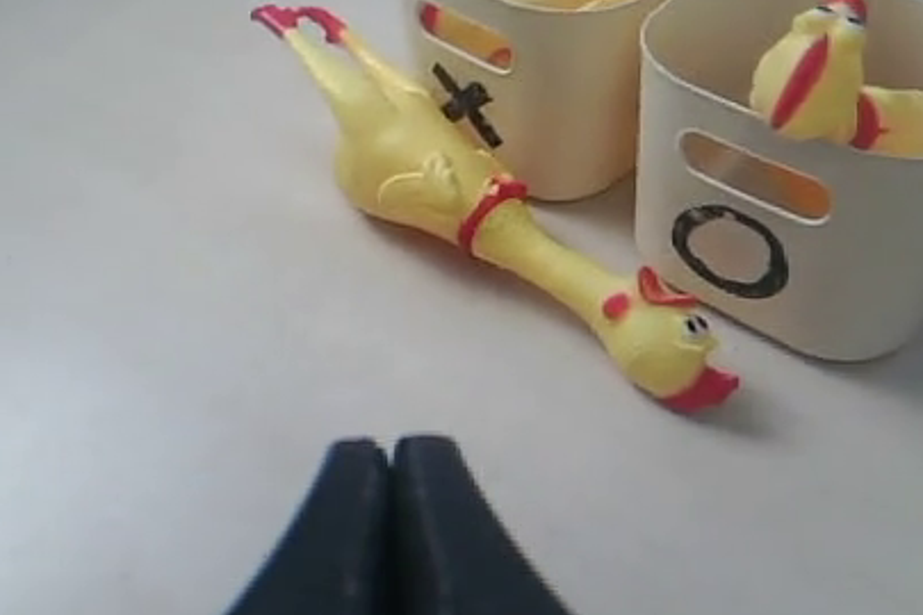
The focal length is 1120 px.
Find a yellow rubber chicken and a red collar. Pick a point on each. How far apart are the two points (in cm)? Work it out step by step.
Yellow rubber chicken: at (406, 165), depth ≈ 62.3 cm
Red collar: at (502, 187), depth ≈ 61.6 cm
Difference in the image plane ≈ 5.4 cm
Depth difference = 62.3 - 61.6 = 0.7 cm
Distance = sqrt(difference in the image plane^2 + depth difference^2) = sqrt(5.4^2 + 0.7^2) = 5.4 cm
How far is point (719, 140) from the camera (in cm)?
54.0
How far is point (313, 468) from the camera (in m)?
0.548
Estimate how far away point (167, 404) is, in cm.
58.4
